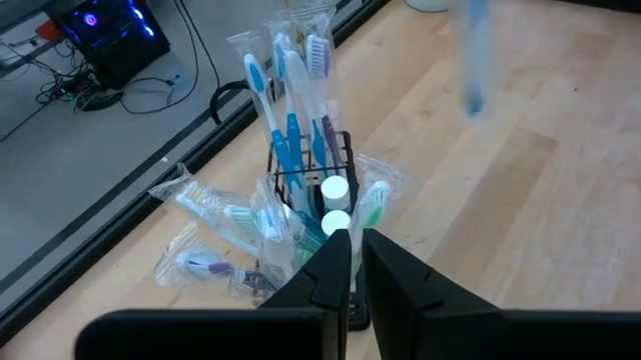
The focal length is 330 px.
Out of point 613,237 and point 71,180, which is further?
point 71,180

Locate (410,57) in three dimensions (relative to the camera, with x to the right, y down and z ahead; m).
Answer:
(0.132, -0.190, 0.489)

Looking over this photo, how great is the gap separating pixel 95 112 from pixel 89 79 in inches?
11.66

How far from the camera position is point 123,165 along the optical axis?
1.704 metres

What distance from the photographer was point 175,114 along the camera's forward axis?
1866 mm

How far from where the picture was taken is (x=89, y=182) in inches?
65.96

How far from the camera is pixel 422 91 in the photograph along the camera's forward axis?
446mm

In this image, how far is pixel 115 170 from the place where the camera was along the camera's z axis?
1695 mm

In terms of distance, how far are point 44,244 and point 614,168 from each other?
200.5cm

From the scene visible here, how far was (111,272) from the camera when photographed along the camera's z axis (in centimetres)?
36.7

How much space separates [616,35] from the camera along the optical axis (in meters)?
0.443

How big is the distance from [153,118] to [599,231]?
80.68 inches

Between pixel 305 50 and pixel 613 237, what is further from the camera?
pixel 613 237

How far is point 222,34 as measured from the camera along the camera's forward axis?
7.421ft

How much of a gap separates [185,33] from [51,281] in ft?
7.995

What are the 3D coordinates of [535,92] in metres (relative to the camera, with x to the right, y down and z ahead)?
(0.272, -0.116, 0.411)

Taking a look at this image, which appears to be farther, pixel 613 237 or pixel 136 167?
pixel 136 167

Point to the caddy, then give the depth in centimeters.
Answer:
(359, 312), 27.9 centimeters
